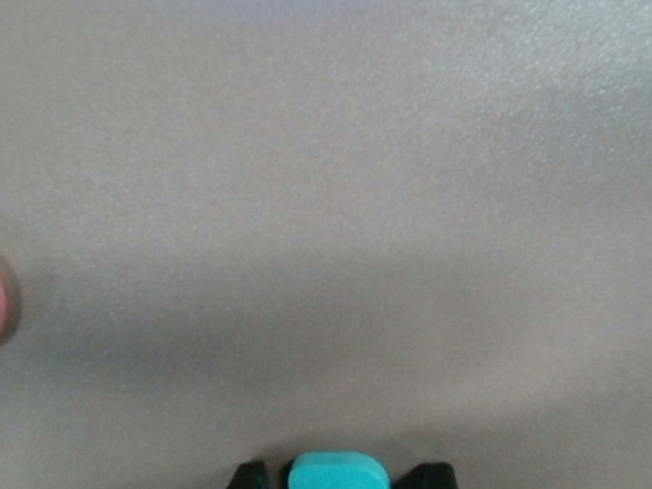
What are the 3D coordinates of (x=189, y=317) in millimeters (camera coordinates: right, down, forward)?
(-34, 19, 155)

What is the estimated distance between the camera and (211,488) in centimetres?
15.9

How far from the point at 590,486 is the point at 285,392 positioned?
0.267 ft

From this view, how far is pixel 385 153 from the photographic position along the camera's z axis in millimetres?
144

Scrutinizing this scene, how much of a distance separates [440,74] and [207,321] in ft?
0.27

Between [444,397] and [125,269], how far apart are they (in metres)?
0.09

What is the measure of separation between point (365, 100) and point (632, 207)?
0.223ft

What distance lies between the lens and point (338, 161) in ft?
0.48

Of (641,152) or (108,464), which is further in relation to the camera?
(108,464)

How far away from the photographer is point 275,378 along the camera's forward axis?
0.504 ft

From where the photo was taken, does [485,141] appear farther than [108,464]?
No

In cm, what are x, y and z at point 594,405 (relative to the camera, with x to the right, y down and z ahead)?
(6.7, 4.0, 14.3)

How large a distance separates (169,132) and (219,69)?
1.9 cm

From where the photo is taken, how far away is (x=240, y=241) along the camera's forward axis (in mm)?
151

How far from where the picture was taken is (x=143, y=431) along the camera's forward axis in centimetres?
16.0

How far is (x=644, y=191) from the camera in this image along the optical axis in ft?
0.45

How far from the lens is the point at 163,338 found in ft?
0.51

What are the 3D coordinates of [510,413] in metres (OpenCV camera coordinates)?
(0.046, 0.042, 0.146)

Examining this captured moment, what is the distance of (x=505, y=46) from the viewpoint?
137 millimetres

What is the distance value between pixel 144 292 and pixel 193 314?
0.52 inches

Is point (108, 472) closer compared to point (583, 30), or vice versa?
point (583, 30)
